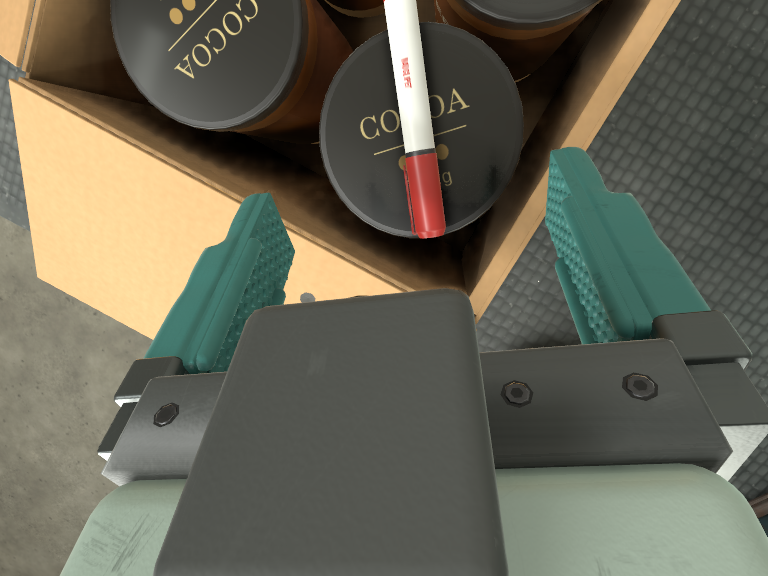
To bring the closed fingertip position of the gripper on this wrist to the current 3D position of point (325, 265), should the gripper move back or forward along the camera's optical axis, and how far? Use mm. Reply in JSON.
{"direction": "forward", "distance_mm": 96}

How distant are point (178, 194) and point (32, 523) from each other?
2.197 metres

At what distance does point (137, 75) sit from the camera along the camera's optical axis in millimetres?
268

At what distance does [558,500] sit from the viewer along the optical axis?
2.16 inches

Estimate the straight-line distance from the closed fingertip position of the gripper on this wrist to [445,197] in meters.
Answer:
0.112

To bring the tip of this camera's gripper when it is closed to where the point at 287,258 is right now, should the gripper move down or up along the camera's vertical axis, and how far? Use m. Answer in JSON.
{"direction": "down", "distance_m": 0.018}

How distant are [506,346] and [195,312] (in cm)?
43.0

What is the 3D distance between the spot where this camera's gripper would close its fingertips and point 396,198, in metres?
0.112

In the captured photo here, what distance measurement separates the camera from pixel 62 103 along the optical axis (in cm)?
24.8

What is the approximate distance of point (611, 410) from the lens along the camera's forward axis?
0.205ft

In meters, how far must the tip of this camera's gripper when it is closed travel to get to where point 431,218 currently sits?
0.094

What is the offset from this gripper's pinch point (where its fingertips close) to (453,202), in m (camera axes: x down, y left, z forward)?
(-0.022, -0.033, 0.105)

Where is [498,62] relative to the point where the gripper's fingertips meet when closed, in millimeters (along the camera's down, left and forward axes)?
(-95, -54, 83)

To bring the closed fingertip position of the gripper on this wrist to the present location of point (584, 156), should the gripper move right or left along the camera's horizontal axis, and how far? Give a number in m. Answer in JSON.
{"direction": "right", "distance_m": 0.052}

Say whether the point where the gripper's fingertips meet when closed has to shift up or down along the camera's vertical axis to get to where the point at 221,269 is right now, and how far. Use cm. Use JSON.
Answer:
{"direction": "down", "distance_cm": 2.4}

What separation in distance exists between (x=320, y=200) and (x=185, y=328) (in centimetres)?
25.2

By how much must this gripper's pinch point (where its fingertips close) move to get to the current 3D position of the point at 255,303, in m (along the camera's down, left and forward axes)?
(0.034, 0.048, -0.023)

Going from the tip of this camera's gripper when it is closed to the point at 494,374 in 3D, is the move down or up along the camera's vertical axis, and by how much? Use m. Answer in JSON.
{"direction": "down", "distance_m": 0.044}

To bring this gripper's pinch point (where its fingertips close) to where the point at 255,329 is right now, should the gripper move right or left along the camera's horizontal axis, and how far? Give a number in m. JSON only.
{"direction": "left", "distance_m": 0.026}

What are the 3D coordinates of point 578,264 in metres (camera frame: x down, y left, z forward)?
(-0.007, -0.054, 0.120)
